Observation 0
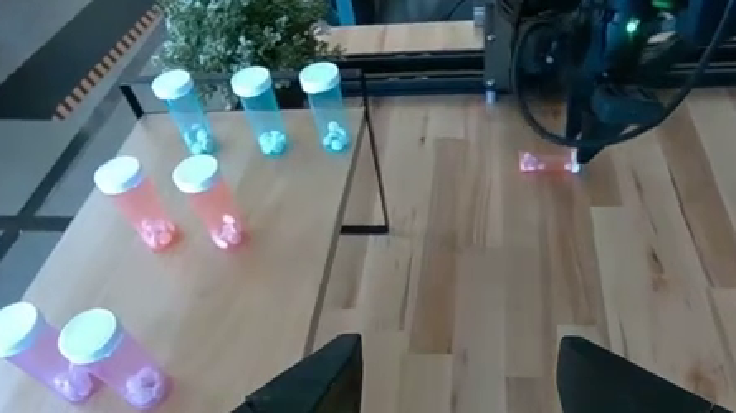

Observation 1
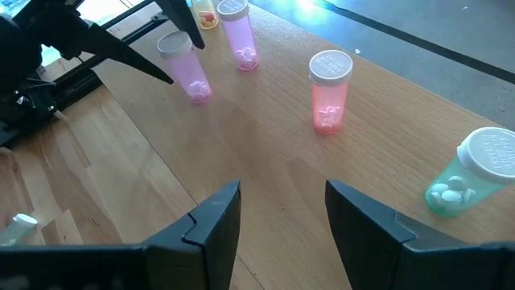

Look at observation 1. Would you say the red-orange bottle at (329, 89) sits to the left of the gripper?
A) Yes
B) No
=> B)
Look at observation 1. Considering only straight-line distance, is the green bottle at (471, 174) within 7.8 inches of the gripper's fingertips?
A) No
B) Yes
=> B)
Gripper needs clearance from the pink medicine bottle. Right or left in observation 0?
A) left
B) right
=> B)
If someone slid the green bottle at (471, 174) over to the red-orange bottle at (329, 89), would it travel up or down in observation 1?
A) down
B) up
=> B)
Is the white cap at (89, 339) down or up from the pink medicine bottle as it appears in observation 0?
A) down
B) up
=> A)
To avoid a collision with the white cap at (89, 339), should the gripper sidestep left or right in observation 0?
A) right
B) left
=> A)
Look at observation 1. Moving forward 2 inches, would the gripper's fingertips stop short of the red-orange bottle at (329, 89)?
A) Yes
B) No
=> A)
